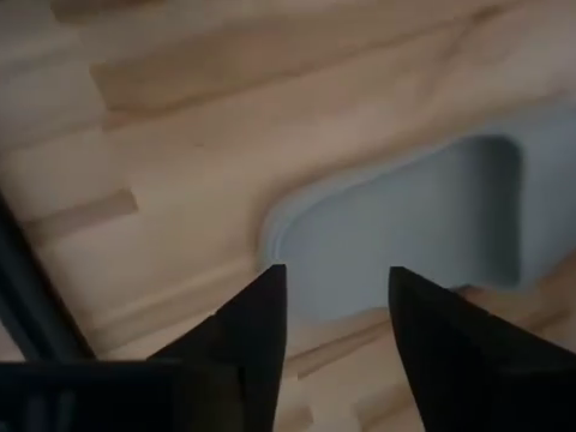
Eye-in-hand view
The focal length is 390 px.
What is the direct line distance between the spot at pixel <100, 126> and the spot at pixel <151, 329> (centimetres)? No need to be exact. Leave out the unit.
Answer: 12
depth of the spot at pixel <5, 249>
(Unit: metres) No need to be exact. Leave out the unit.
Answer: 0.18
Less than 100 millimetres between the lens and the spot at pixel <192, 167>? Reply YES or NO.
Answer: NO
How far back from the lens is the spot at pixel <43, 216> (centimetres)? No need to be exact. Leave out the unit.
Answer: 20
